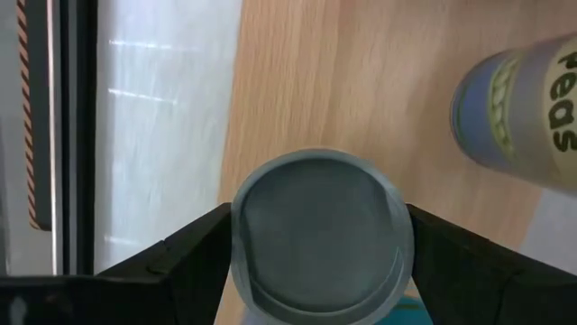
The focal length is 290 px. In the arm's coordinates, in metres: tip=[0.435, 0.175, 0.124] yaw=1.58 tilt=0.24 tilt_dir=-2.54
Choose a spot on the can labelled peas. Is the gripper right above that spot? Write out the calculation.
Can labelled peas: pixel (527, 108)
Spot straight below the gripper: (318, 216)
Error right in the image ≈ 0.076 m
Error up in the image ≈ 0.040 m
Image right, in the arm's axes = (cos(yaw), sin(yaw)) = (cos(1.58), sin(1.58)) = (-0.009, 1.000)
Image up, in the arm's axes = (-sin(yaw), cos(yaw)) = (-1.000, -0.009)
Move = error right × image right + error up × image up = 0.076 × (-0.009, 1.000) + 0.040 × (-1.000, -0.009) = (-0.041, 0.076) m
Target = tip + move = (0.435, 0.175) + (-0.041, 0.076) = (0.394, 0.251) m
Distance to move = √((-0.041)² + 0.076²) = 0.086 m
Lined up (within 0.02 m)? 0.086 ≥ 0.02, so no
